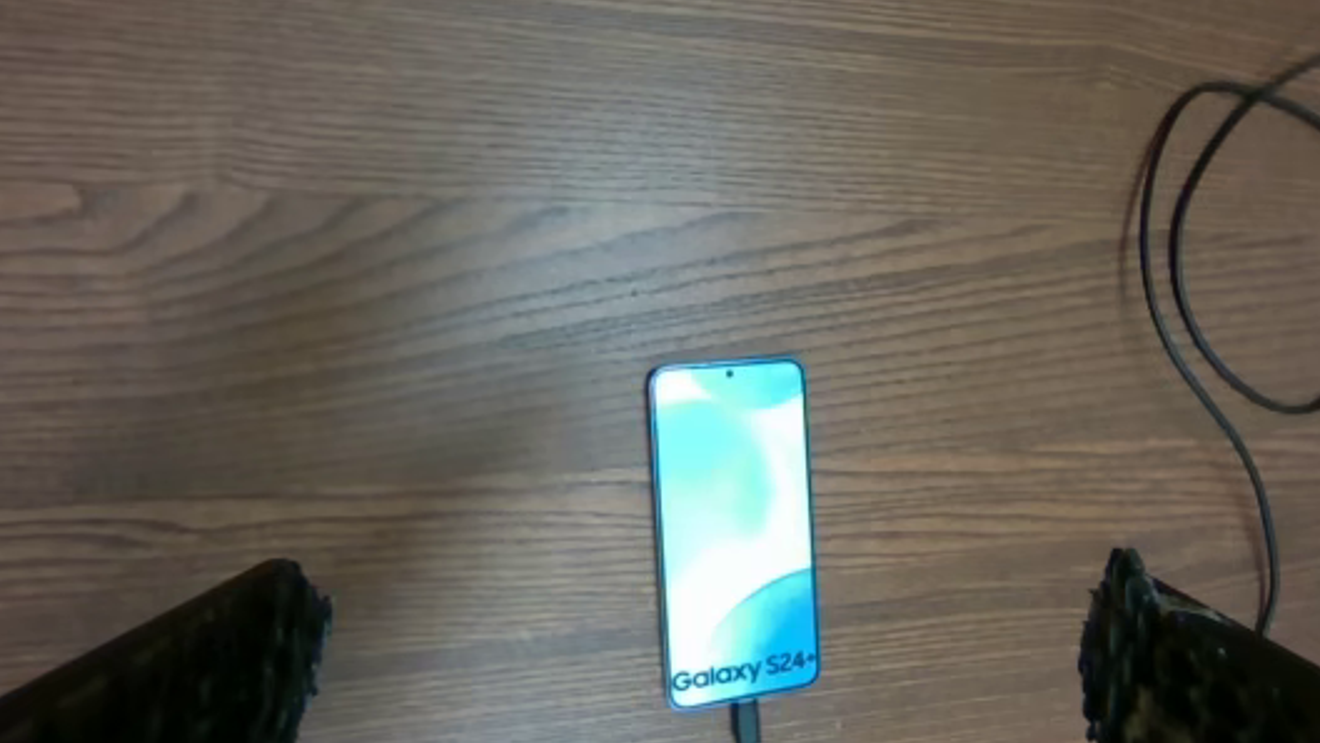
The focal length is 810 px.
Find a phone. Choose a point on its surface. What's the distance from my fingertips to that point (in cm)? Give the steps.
Where the fingertips would meet: at (704, 607), depth ~ 9.5 cm
Phone: at (729, 452), depth ~ 37.5 cm
Ahead = object depth - fingertip depth = 37.5 - 9.5 = 28.0 cm
Right of the fingertips ~ 0.9 cm
Down from the fingertips ~ 2.7 cm
Total distance = sqrt(ahead**2 + right**2 + down**2) = sqrt(28.0**2 + 0.9**2 + 2.7**2) = 28.1 cm
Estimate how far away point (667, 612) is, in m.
0.37
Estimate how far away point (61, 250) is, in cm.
30.7
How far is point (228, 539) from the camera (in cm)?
32.2
